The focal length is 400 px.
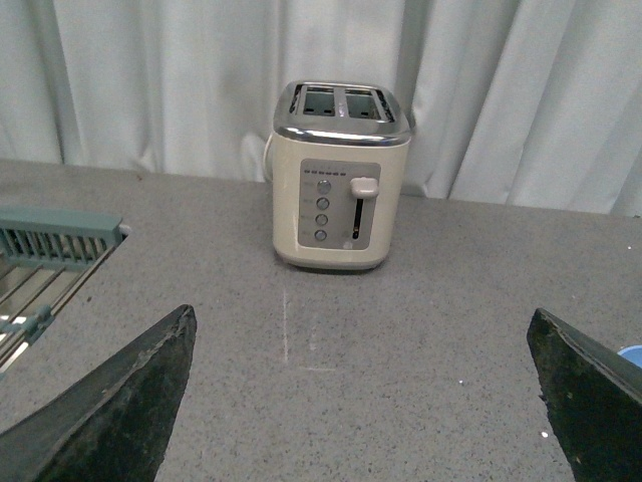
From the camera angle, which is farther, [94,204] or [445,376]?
[94,204]

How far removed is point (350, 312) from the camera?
0.452 metres

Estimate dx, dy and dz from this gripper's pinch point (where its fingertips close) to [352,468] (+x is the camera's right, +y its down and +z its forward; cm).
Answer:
(1.4, 15.1, 20.3)

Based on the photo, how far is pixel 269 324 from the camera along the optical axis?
1.404 feet

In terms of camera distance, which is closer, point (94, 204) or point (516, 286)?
point (516, 286)

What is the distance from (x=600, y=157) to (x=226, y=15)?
24.64 inches

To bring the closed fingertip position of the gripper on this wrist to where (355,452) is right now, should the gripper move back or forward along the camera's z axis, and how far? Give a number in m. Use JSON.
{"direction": "forward", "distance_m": 0.213}

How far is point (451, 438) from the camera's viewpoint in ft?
1.084

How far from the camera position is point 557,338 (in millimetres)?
87

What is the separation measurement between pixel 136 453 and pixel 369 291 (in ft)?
1.384

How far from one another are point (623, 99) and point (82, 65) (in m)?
0.826

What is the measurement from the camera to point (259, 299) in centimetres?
46.1

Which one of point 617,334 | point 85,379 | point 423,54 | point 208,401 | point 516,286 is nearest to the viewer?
point 85,379

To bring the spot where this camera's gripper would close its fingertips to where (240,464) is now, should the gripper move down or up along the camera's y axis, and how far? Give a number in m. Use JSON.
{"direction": "down", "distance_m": 0.147}

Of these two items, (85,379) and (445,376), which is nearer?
(85,379)

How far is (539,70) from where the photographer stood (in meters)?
0.572

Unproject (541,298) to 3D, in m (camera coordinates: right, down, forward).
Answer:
(0.276, 0.065, 0.498)

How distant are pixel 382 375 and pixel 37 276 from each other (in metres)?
0.501

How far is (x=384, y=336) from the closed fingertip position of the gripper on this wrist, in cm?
33.6

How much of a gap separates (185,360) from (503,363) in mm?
391

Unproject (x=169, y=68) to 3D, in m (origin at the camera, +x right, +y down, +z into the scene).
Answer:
(-0.236, -0.277, 0.618)

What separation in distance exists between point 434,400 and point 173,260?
1.163ft

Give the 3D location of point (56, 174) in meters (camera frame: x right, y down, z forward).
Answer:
(-0.474, -0.131, 0.712)

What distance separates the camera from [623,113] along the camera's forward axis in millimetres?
605

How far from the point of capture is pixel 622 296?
51.1cm

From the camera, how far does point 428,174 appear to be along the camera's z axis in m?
0.681

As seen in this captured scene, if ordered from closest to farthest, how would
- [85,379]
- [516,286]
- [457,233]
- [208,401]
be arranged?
[85,379] < [208,401] < [516,286] < [457,233]
